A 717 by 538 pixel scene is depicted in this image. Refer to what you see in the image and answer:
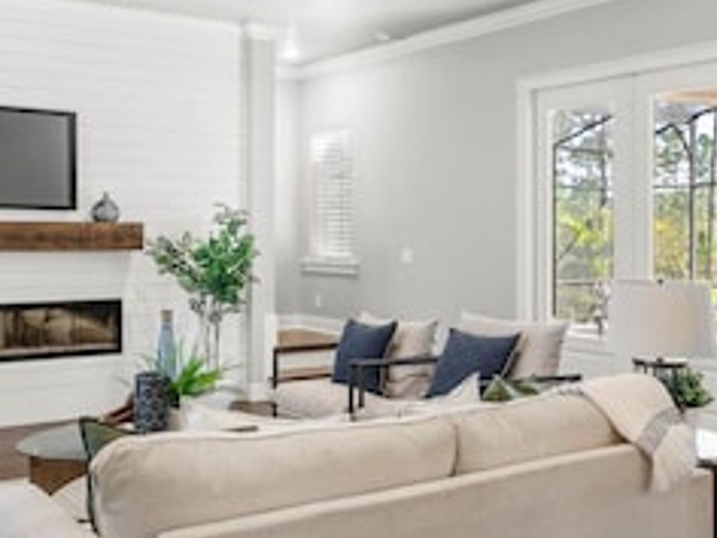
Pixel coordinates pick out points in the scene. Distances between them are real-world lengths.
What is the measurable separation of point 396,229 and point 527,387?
454cm

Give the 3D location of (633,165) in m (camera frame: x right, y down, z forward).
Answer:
(1.66, -0.65, 5.95)

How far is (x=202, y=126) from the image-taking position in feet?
22.7

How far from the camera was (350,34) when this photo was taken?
738cm

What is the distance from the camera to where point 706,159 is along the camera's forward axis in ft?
18.4

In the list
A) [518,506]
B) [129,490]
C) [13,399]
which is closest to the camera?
[129,490]

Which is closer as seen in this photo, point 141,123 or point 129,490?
point 129,490

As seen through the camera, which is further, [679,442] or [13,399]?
[13,399]

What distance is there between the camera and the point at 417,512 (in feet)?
7.39

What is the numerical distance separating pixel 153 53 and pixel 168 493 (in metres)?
5.25

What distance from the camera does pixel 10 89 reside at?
6.06m

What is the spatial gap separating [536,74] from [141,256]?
3043mm

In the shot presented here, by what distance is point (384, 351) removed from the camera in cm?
541

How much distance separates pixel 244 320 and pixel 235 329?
0.10 m

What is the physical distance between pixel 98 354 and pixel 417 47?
11.1ft

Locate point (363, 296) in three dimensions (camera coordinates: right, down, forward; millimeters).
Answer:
(12, 220, 8078)

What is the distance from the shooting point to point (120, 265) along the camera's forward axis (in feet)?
21.7

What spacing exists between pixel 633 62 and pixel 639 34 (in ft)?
0.55

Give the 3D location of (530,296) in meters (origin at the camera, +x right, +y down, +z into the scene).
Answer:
(1.15, 0.17, 6.62)

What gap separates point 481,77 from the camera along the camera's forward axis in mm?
6912

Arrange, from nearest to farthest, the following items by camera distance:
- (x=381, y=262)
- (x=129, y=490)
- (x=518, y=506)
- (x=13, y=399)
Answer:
(x=129, y=490) → (x=518, y=506) → (x=13, y=399) → (x=381, y=262)

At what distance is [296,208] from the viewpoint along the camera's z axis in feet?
28.8
